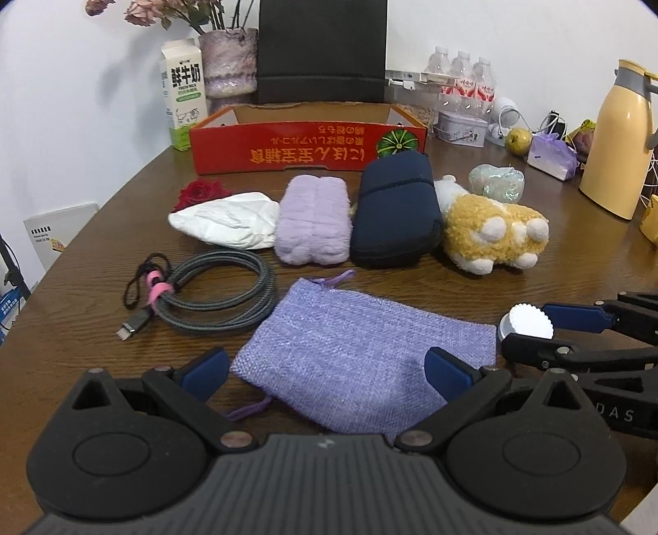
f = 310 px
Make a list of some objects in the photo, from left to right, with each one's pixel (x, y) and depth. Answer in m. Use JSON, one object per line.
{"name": "milk carton", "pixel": [183, 85], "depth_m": 0.452}
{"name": "red rose", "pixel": [200, 191], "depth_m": 0.275}
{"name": "white plastic packet", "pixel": [246, 221], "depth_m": 0.245}
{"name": "coiled gray cable", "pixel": [264, 287], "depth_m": 0.202}
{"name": "purple cloth", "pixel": [314, 224], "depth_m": 0.219}
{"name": "red cardboard box", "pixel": [329, 136], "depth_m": 0.372}
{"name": "purple cloth", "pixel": [349, 362], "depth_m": 0.168}
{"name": "dark blue pouch", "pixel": [397, 221], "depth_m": 0.223}
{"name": "yellow plush toy", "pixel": [480, 232], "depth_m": 0.204}
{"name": "purple tissue pack", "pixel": [551, 155], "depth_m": 0.482}

